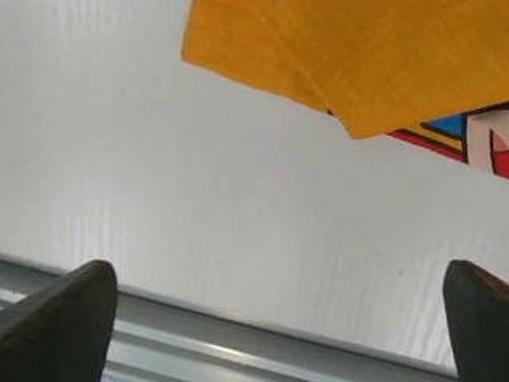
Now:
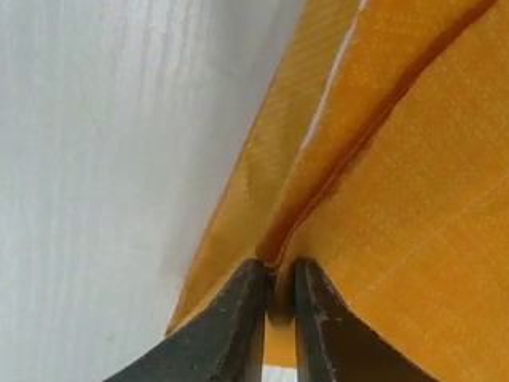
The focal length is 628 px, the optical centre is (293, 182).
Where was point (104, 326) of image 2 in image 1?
[111, 68]
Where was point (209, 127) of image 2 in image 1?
out of view
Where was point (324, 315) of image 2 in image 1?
on the gripper
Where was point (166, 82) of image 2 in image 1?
out of view
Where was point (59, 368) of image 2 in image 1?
[85, 111]
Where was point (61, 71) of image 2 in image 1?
out of view
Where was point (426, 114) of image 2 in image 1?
out of view
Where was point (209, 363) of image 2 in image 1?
on the gripper
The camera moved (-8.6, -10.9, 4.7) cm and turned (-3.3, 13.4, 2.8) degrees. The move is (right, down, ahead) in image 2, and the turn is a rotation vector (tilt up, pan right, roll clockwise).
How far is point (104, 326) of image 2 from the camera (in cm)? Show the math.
Same point in image 1: (111, 68)
Lens distortion: small
With the camera's turn undone = (111, 68) rotated by (3.3, -13.4, -2.8) degrees = (-74, 30)
Disparity in y = 30 - 326 = -296 px
Pixels from centre = 30 - 182 = -152 px
Depth = (focal length * move down - pixels from centre * move ahead) / disparity = (628 * (-10.9) - (-152) * 4.7) / (-296) = (-6845.2 - (-714.4)) / (-296) = -6130.8 / (-296) = 20.7 cm
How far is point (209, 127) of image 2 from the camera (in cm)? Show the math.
Same point in image 1: out of view, so can't triangulate
Estimated depth ~ 16.3 cm
